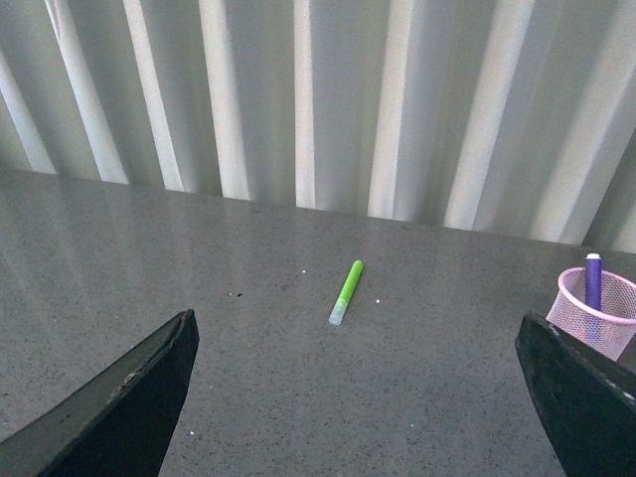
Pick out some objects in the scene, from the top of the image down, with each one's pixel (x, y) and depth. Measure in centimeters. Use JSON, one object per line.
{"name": "dark blue marker", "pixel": [593, 266], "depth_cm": 44.8}
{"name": "green marker", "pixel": [337, 314], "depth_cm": 51.2}
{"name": "pink mesh basket", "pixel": [609, 331], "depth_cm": 40.1}

